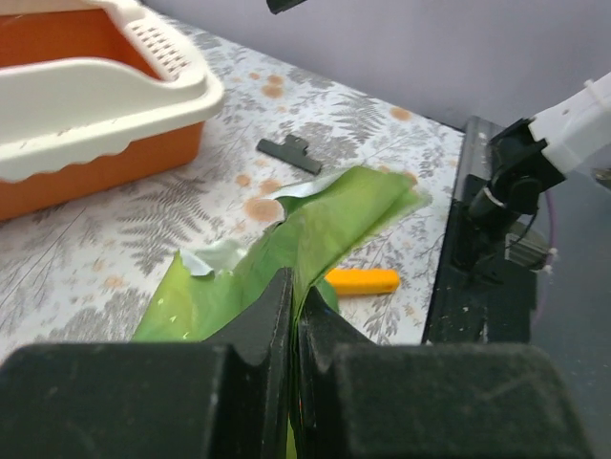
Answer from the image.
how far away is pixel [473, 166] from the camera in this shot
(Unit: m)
Around 0.629 m.
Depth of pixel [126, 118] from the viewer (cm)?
That's 38.0 cm.
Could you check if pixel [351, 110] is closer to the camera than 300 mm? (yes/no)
no
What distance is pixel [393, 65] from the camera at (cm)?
71.0 cm from the camera.
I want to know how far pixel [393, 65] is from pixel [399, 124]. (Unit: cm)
13.1 cm
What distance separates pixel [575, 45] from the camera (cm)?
Pixel [575, 45] sits about 59.5 cm away.
